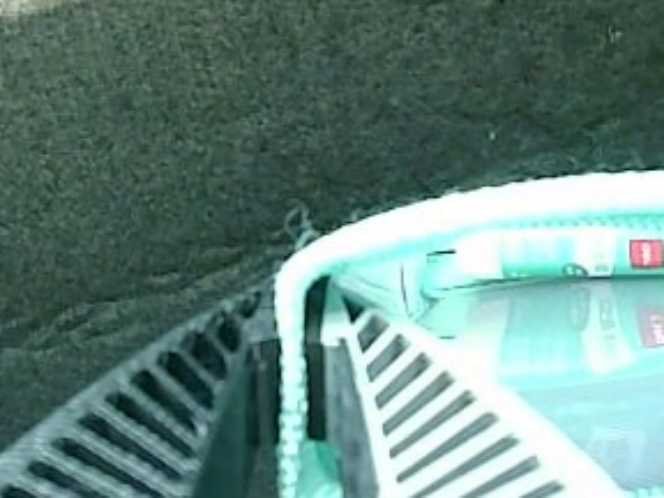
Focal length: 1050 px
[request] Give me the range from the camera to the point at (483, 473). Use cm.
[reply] 10.0 centimeters.
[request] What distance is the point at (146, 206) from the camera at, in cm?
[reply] 28.0 centimeters.
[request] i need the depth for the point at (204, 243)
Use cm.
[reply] 28.1 centimeters.
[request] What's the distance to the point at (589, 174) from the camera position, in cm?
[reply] 27.2 centimeters.
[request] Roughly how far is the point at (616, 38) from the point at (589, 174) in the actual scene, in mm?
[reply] 36 millimeters.
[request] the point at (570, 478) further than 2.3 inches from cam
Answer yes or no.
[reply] Yes.
